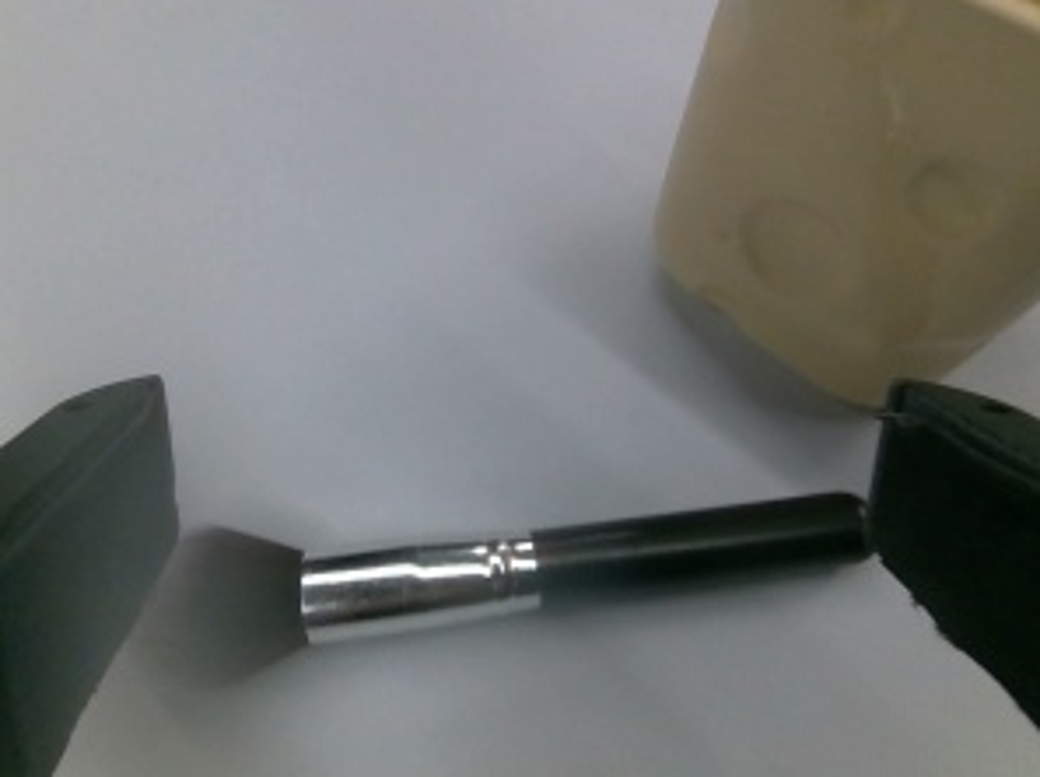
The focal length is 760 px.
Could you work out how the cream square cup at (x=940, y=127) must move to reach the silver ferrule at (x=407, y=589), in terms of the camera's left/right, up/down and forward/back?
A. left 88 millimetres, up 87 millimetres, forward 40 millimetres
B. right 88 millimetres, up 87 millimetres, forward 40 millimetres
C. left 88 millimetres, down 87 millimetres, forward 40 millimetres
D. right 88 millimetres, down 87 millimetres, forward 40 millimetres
C

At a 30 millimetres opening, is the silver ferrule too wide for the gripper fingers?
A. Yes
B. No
B

